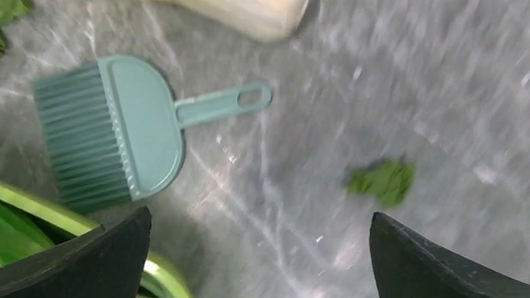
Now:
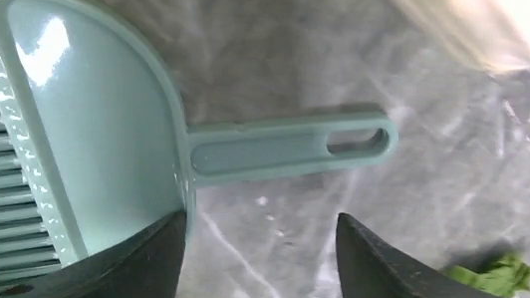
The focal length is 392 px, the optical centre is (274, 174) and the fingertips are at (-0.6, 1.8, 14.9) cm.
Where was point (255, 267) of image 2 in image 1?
[224, 184]
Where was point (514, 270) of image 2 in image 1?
[390, 171]
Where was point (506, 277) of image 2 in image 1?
[387, 176]
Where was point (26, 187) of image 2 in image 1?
[115, 142]
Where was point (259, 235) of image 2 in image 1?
[221, 162]
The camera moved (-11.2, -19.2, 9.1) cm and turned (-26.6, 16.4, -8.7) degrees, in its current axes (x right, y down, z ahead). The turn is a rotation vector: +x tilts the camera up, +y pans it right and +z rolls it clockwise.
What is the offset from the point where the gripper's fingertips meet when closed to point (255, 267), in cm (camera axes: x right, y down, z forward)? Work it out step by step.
Match in image 1: (224, 184)
Lens distortion: small
Without the rotation = (224, 184) rotated by (26.6, -16.4, 8.7) degrees = (102, -39)
Parallax in y = -39 − 267 = -306 px
Pixels from centre = -39 − 174 = -213 px
Depth = (focal length × move down − pixels from centre × move ahead) / parallax = (392 × (-19.2) − (-213) × 9.1) / (-306) = (-7526.4 − (-1938.3)) / (-306) = -5588.1 / (-306) = 18.3 cm
Right of the camera = (x − centre x) × depth / focal length = (255 − 274) × 18.3 / 392 = -0.9 cm
Down from the camera = (y − centre y) × depth / focal length = (267 − 174) × 18.3 / 392 = 4.3 cm
From the fingertips = (right, down, depth) − fingertips = (-0.9, 4.3, 18.3) − (-0.6, 1.8, 14.9) = (-0.3, 2.5, 3.4) cm
Between the fingers? no
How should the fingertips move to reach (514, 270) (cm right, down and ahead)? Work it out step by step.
Match in image 1: (390, 171)
Lens distortion: small
Without the rotation = (390, 171) rotated by (26.6, -16.4, 8.7) degrees = (293, -11)
Parallax in y = -11 − 270 = -281 px
Pixels from centre = -11 − 174 = -185 px
Depth = (focal length × move down − pixels from centre × move ahead) / parallax = (392 × (-19.2) − (-185) × 9.1) / (-281) = (-7526.4 − (-1683.5)) / (-281) = -5842.9 / (-281) = 20.8 cm
Right of the camera ≈ 12.9 cm
Down from the camera ≈ 5.2 cm
From the fingertips = (right, down, depth) − fingertips = (12.9, 5.2, 20.8) − (-0.6, 1.8, 14.9) = (13.5, 3.4, 5.9) cm
Between the fingers? no
